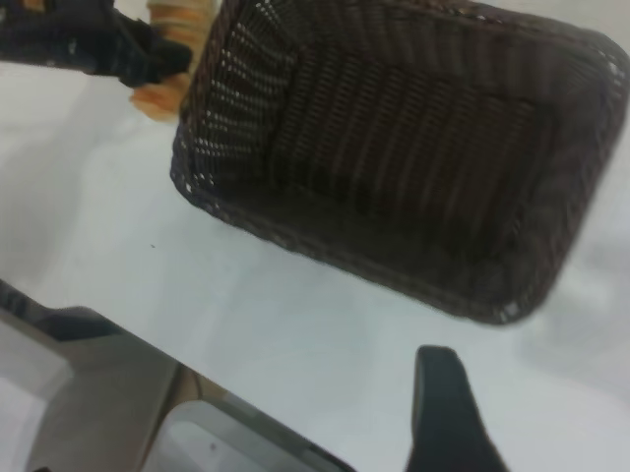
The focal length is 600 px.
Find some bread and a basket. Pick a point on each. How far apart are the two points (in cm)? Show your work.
Bread: at (161, 98), depth ≈ 55.6 cm
Basket: at (325, 251), depth ≈ 42.5 cm
Offset in the image plane ≈ 20.3 cm
Depth offset = 55.6 - 42.5 = 13.1 cm
Distance = √(offset in the image plane² + depth offset²) = √(20.3² + 13.1²) = 24.2 cm
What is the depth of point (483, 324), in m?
0.383
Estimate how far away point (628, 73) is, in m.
0.354
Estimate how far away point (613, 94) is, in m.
0.358
